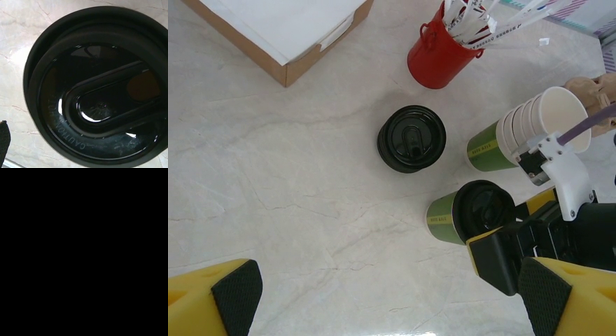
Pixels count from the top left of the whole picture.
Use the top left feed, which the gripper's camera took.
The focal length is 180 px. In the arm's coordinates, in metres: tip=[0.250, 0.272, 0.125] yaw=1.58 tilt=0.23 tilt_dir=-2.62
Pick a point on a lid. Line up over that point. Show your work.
Lid: pixel (108, 90)
Where the gripper would land: (97, 130)
Gap right in the image ≈ 0.005 m
Gap up in the image ≈ 0.025 m
Image right, in the arm's axes = (cos(yaw), sin(yaw)) = (cos(1.58), sin(1.58)) = (-0.009, 1.000)
Image up, in the arm's axes = (-sin(yaw), cos(yaw)) = (-1.000, -0.009)
Move = gap right × image right + gap up × image up = 0.005 × (-0.009, 1.000) + 0.025 × (-1.000, -0.009) = (-0.025, 0.005) m
Goal = tip + move = (0.250, 0.272) + (-0.025, 0.005) = (0.225, 0.277) m
Distance to move = √((-0.025)² + 0.005²) = 0.025 m
Lined up before moving (within 0.02 m)? 0.025 ≥ 0.02, so no
